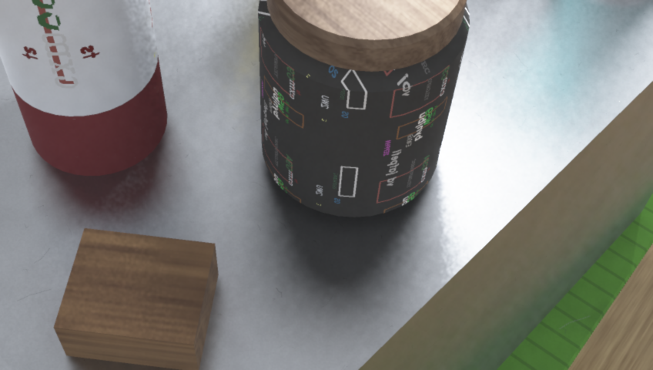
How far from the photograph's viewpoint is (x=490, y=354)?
588 mm

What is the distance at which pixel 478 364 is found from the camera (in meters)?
0.573

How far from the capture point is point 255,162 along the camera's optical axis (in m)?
0.396

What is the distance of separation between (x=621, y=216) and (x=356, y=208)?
0.350 metres

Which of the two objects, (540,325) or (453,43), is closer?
(453,43)

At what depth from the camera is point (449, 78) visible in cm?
32.8

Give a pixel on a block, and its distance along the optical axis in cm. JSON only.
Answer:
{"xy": [138, 300], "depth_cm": 33.0}

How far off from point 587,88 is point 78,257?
242 millimetres

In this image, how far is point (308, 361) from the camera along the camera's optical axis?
0.345 metres

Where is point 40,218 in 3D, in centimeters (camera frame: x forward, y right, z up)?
(37.6, -11.7, -1.4)

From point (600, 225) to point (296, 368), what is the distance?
0.325 metres

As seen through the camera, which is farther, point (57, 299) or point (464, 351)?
point (464, 351)

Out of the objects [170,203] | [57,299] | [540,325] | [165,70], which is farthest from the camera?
[540,325]

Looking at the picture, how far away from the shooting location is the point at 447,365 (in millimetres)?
487

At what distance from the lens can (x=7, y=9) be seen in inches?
12.32

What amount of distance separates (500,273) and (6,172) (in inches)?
9.03

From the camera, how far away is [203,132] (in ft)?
1.327

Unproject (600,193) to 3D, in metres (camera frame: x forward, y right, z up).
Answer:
(0.520, 0.155, -0.005)
